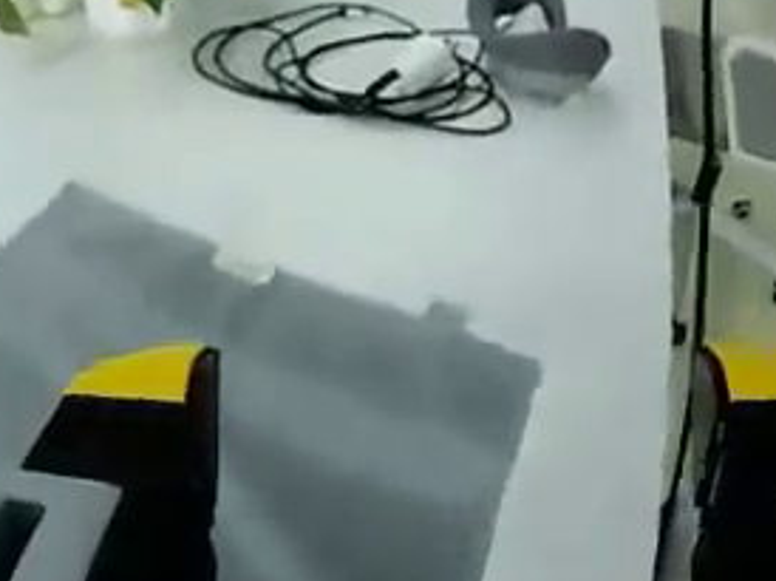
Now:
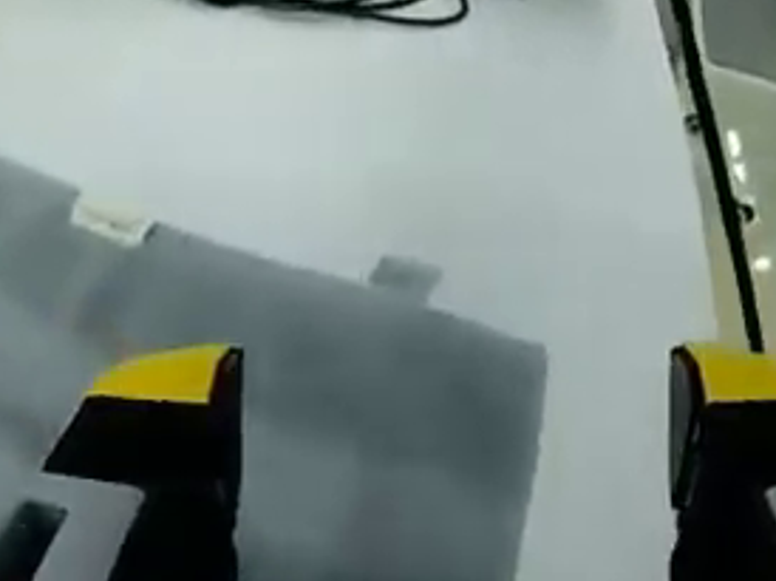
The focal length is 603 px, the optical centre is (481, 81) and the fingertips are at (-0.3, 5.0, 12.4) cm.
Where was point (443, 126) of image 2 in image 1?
[485, 210]
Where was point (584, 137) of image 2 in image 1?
[592, 219]
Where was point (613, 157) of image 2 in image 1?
[612, 234]
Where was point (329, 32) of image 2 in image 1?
[402, 138]
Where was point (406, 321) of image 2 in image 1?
[446, 342]
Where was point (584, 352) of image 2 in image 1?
[572, 366]
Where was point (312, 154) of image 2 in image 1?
[389, 228]
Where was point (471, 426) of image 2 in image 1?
[485, 409]
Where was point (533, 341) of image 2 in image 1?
[532, 357]
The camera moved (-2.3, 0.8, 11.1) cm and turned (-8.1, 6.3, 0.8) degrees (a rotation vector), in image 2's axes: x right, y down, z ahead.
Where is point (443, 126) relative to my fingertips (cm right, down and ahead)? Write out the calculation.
In image 1: (485, 210)
Lens distortion: small
Without the rotation = (485, 210) rotated by (8.1, -6.3, -0.8) degrees = (420, 124)
Parallax in x = 420 - 443 = -23 px
Pixels from centre = 420 - 481 = -61 px
Depth = (focal length * move right - pixels from centre * move ahead) / parallax = (603 * (-2.3) - (-61) * 11.1) / (-23) = (-1386.9 - (-677.1)) / (-23) = -709.8 / (-23) = 30.9 cm
Right of the camera = (x - centre x) * depth / focal length = (443 - 481) * 30.9 / 603 = -1.9 cm
Down from the camera = (y - centre y) * depth / focal length = (126 - 81) * 30.9 / 603 = 2.3 cm
From the fingertips = (right, down, depth) - fingertips = (-1.9, 2.3, 30.9) - (-0.3, 5.0, 12.4) = (-1.6, -2.7, 18.5) cm
If I closed now, would that point be between the fingertips? no
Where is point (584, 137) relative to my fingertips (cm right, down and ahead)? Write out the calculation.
In image 1: (592, 219)
Lens distortion: small
Without the rotation = (592, 219) rotated by (8.1, -6.3, -0.8) degrees = (524, 129)
Parallax in x = 524 - 584 = -60 px
Pixels from centre = 524 - 481 = 43 px
Depth = (focal length * move right - pixels from centre * move ahead) / parallax = (603 * (-2.3) - 43 * 11.1) / (-60) = (-1386.9 - 477.3) / (-60) = -1864.2 / (-60) = 31.1 cm
Right of the camera = (x - centre x) * depth / focal length = (584 - 481) * 31.1 / 603 = 5.3 cm
Down from the camera = (y - centre y) * depth / focal length = (137 - 81) * 31.1 / 603 = 2.9 cm
From the fingertips = (right, down, depth) - fingertips = (5.3, 2.9, 31.1) - (-0.3, 5.0, 12.4) = (5.6, -2.1, 18.7) cm
If I closed now, would that point be between the fingertips? no
